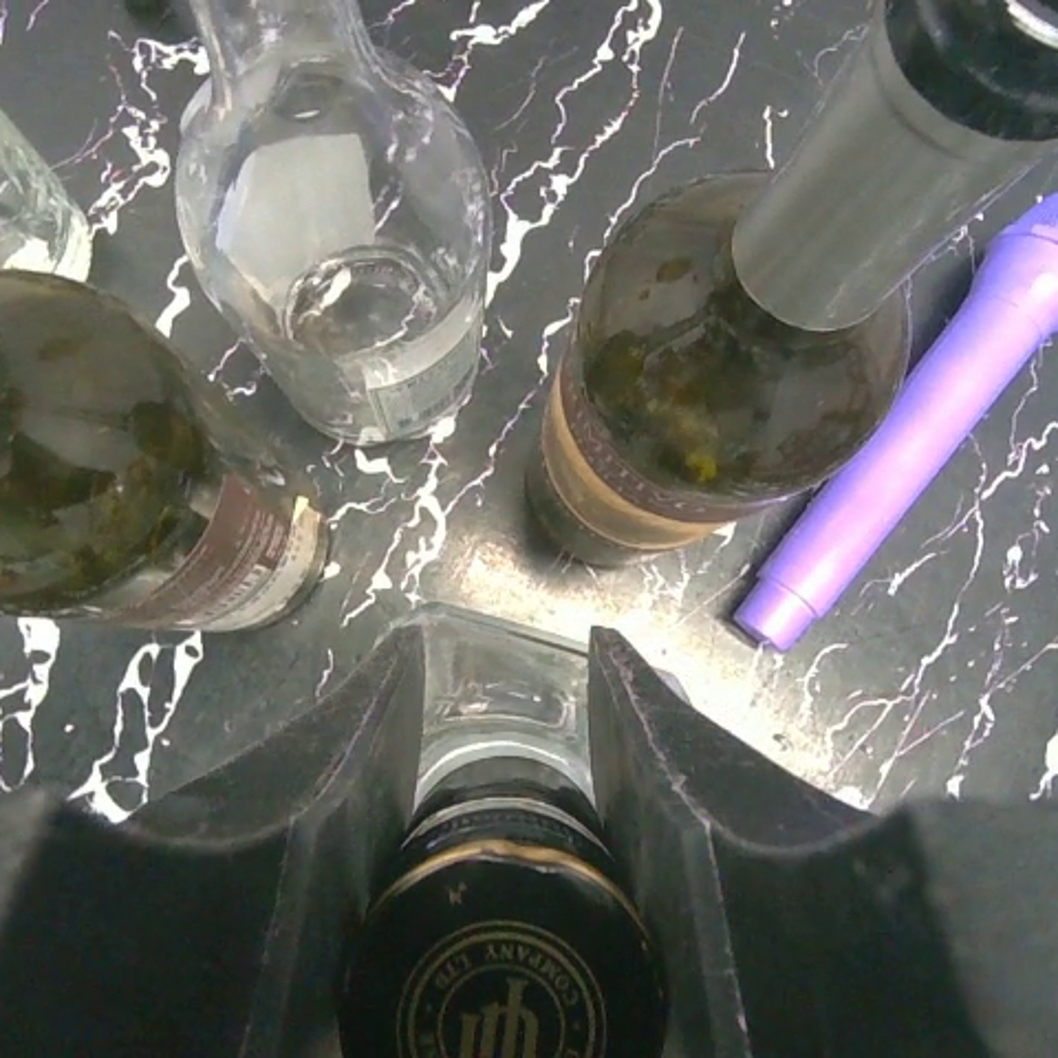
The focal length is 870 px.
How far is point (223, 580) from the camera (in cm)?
23.3
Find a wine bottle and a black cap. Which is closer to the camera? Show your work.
Wine bottle: at (42, 468), depth ≈ 15.5 cm
Black cap: at (503, 946), depth ≈ 9.3 cm
Comparison: 9.3 < 15.5
Closer: black cap
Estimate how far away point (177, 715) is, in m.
0.35
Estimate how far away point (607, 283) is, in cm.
19.2
